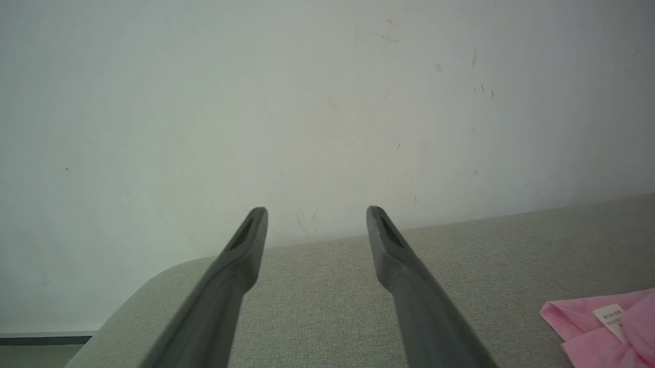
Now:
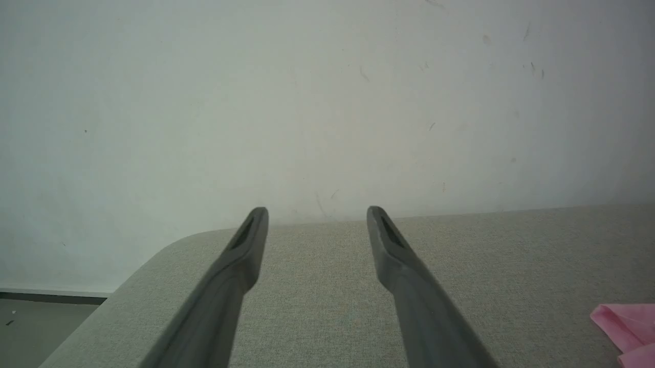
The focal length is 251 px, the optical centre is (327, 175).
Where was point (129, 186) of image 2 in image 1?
[112, 221]
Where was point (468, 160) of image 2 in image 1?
[437, 175]
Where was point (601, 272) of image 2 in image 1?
[551, 272]
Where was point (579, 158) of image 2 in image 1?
[536, 165]
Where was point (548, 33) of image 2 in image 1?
[493, 58]
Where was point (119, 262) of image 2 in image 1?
[103, 298]
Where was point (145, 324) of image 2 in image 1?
[132, 357]
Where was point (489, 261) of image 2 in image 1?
[453, 269]
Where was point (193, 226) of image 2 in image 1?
[177, 256]
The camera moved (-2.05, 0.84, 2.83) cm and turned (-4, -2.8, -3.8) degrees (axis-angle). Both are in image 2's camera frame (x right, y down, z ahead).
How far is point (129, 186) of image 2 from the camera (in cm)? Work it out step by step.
Same point in image 1: (112, 221)
Lens distortion: too large to triangulate
Depth ≈ 57.0 cm
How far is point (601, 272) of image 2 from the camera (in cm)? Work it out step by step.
Same point in image 1: (551, 272)
Lens distortion: too large to triangulate
Depth ≈ 23.4 cm
